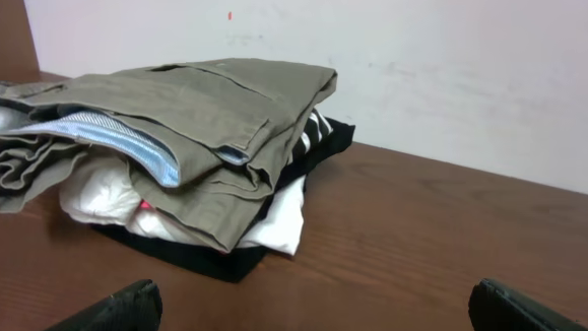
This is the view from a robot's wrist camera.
> How far does the hand have to reach forward to get level with the cloth at (233, 104)? Answer in centimetres. Just the number.
19.9
> sideways and vertical correction to aim the gripper at the cloth at (233, 104)? Answer in centimetres. Just the number. Use signs: + is right and down.
[-7.0, -0.9]
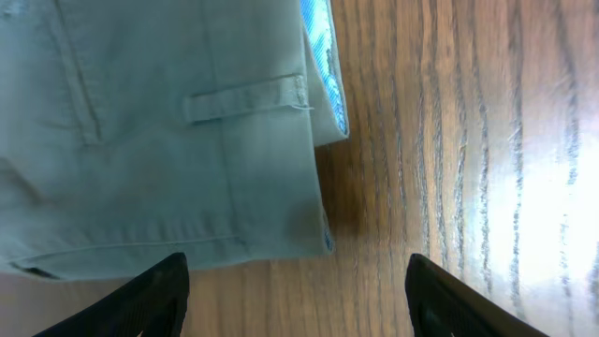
> How far does the hand have to reach forward to get level with the cloth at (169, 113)? Answer in centimetres. Just the number.
4.9
> sideways and vertical correction to aim the gripper at the cloth? Answer in centimetres. Just the number. Positive means right and down.
[-5.2, -4.0]
